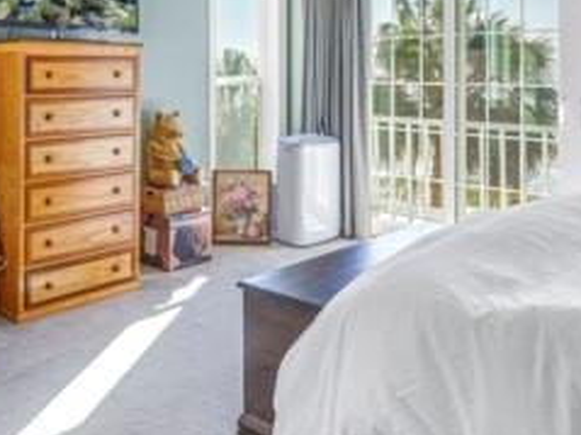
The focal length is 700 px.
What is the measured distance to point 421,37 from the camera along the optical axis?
489 cm

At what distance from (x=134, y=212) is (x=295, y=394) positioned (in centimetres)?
244

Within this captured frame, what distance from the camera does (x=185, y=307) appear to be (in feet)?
12.6

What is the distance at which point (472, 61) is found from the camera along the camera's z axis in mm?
4662

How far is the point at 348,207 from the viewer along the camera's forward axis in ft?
17.2

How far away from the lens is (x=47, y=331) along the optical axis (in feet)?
11.4

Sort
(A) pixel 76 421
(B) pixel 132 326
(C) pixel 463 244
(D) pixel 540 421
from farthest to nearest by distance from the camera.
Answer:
(B) pixel 132 326 > (A) pixel 76 421 > (C) pixel 463 244 > (D) pixel 540 421

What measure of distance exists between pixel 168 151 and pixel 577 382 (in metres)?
3.40

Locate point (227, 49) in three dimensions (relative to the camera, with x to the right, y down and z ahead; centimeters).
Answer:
(-49, -129, 518)

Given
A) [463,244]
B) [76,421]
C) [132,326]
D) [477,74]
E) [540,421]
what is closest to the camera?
[540,421]

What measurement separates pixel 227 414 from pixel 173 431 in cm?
21

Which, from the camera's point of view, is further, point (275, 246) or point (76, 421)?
point (275, 246)

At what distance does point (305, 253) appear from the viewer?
4.91 metres

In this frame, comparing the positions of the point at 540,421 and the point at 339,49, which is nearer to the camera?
the point at 540,421

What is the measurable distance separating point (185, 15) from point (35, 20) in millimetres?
1194

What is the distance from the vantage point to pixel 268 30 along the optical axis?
17.7 ft

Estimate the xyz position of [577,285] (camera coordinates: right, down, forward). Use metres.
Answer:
(0.68, 0.15, 1.71)

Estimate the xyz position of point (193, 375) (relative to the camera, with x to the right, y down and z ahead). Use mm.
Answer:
(-409, 634, 3032)

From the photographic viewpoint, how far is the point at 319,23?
5142 millimetres

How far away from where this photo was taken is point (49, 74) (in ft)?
11.4

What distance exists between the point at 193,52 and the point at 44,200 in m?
1.70

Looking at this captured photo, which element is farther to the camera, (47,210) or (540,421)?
(47,210)

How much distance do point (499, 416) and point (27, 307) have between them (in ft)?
9.03
